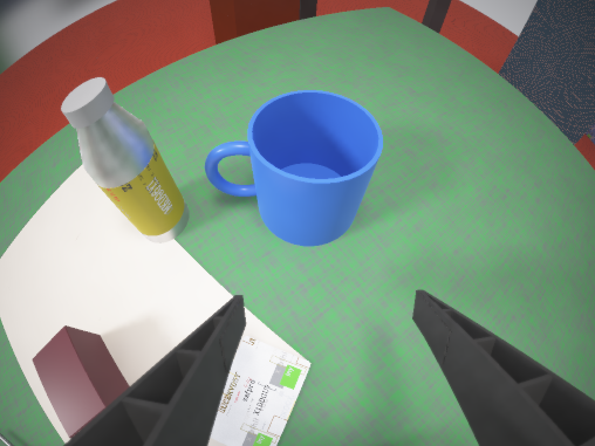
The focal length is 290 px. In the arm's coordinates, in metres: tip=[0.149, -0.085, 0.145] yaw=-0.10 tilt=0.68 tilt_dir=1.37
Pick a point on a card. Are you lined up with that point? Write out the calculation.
Card: at (258, 398)
Going straight down, the gripper lands at: (315, 330)
Offset right in the image ≈ -0.043 m
Offset up in the image ≈ -0.053 m
Image right, in the arm's axes = (cos(yaw), sin(yaw)) = (cos(-0.10), sin(-0.10)) = (0.995, -0.100)
Image up, in the arm's axes = (-sin(yaw), cos(yaw)) = (0.100, 0.995)
Move = offset right × image right + offset up × image up = -0.043 × (0.995, -0.100) + (-0.053) × (0.100, 0.995) = (-0.048, -0.048) m
New position = tip + move = (0.149, -0.085) + (-0.048, -0.048) = (0.101, -0.133) m
Distance to move = √((-0.048)² + (-0.048)²) = 0.068 m
Lined up (within 0.02 m)? 0.068 ≥ 0.02, so no
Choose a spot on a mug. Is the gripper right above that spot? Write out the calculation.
Mug: at (306, 150)
Going straight down, the gripper lands at: (315, 330)
Offset right in the image ≈ -0.005 m
Offset up in the image ≈ 0.155 m
Image right, in the arm's axes = (cos(yaw), sin(yaw)) = (cos(-0.10), sin(-0.10)) = (0.995, -0.100)
Image up, in the arm's axes = (-sin(yaw), cos(yaw)) = (0.100, 0.995)
Move = offset right × image right + offset up × image up = -0.005 × (0.995, -0.100) + 0.155 × (0.100, 0.995) = (0.011, 0.155) m
New position = tip + move = (0.149, -0.085) + (0.011, 0.155) = (0.160, 0.070) m
Distance to move = √(0.011² + 0.155²) = 0.155 m
Lined up (within 0.02 m)? 0.155 ≥ 0.02, so no
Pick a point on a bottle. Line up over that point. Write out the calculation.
Bottle: at (125, 162)
Going straight down, the gripper lands at: (315, 330)
Offset right in the image ≈ -0.119 m
Offset up in the image ≈ 0.080 m
Image right, in the arm's axes = (cos(yaw), sin(yaw)) = (cos(-0.10), sin(-0.10)) = (0.995, -0.100)
Image up, in the arm's axes = (-sin(yaw), cos(yaw)) = (0.100, 0.995)
Move = offset right × image right + offset up × image up = -0.119 × (0.995, -0.100) + 0.080 × (0.100, 0.995) = (-0.110, 0.091) m
New position = tip + move = (0.149, -0.085) + (-0.110, 0.091) = (0.039, 0.006) m
Distance to move = √((-0.110)² + 0.091²) = 0.143 m
Lined up to begin with (within 0.02 m)? 0.143 ≥ 0.02, so no
